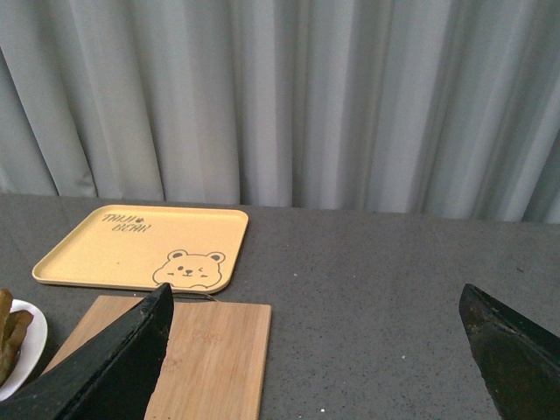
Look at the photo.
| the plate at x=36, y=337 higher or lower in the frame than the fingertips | lower |
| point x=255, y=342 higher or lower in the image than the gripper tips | lower |
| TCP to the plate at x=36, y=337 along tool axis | 20 centimeters |
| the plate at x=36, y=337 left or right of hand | left |
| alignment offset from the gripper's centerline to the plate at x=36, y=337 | left: 30 centimeters; down: 26 centimeters |
